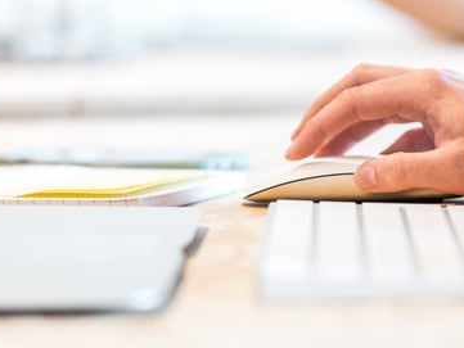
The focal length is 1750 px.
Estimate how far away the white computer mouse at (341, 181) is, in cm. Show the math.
Edges: (243, 198), (453, 196)
True span ≈ 10.4 cm
Span in the image = √((453 − 243)² + (198 − 196)²) = 210 px
Distance = focal length × true span ÷ span in the image = 1750 × 10.4 ÷ 210 = 86.7 cm
